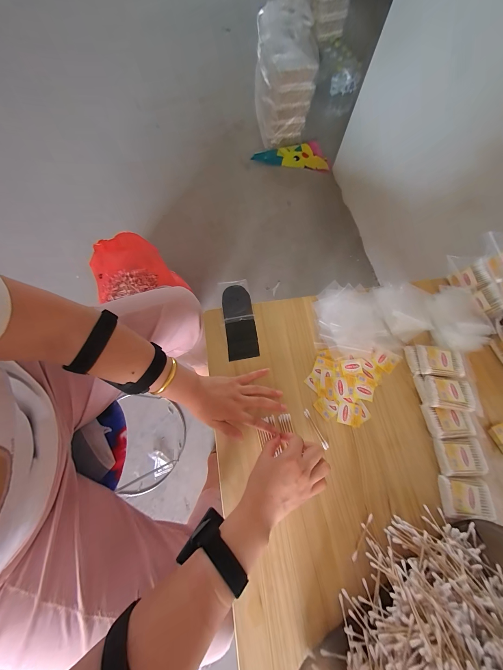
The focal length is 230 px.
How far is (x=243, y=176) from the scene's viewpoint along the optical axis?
4.251 feet

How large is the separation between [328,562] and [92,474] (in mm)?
429

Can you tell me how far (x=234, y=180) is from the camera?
128.3 cm

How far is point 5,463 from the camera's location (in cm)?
20.0

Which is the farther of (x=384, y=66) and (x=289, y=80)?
(x=289, y=80)

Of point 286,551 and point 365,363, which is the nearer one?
point 286,551

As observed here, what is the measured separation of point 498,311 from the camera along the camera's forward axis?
45.1cm

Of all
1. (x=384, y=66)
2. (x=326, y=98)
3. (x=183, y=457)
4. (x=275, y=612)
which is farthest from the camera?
(x=326, y=98)

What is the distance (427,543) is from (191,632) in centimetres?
34.7

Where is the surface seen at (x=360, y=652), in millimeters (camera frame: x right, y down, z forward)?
(143, 417, 302)

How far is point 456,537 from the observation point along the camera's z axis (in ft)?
1.143

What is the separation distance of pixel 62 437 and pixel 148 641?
291 mm

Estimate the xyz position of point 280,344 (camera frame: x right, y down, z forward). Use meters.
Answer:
(0.059, 0.019, 0.462)

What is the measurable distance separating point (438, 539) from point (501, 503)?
0.130m

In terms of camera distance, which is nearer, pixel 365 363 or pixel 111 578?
pixel 111 578

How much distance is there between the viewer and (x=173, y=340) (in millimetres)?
500

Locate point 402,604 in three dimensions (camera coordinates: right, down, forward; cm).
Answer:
(19.8, 35.3, 30.1)

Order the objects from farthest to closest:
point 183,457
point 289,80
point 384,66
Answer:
point 289,80
point 384,66
point 183,457

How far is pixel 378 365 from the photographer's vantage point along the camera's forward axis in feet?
1.517

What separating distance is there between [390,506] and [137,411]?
84.4 cm

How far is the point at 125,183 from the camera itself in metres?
1.045

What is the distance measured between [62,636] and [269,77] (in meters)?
1.850

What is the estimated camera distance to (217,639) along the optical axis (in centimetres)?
35.1
